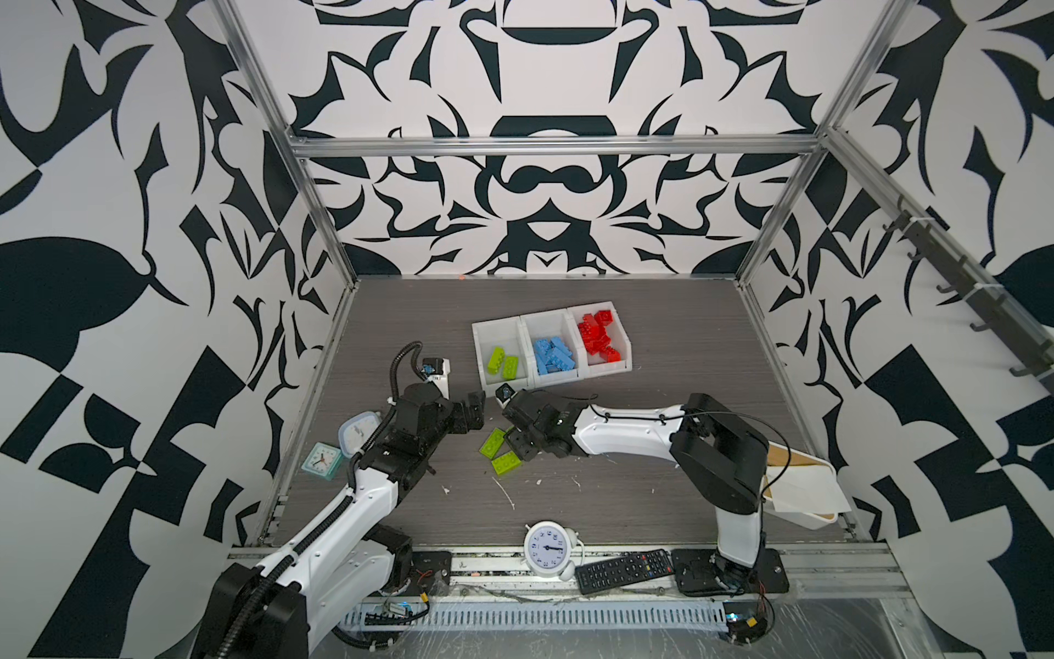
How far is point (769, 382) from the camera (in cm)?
105.0
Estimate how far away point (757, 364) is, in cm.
106.9
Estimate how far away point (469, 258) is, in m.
1.236
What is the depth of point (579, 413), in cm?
66.2
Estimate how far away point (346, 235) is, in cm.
116.5
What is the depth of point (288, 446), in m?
0.958
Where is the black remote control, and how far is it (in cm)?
(620, 570), 74.4 cm
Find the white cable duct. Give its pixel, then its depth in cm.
(664, 614), 71.9 cm
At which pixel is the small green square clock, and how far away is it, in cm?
(324, 459), 87.2 cm
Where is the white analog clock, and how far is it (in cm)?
(549, 545), 76.4 cm
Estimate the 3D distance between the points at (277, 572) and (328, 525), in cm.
6.8
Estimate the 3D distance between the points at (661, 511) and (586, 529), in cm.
15.8
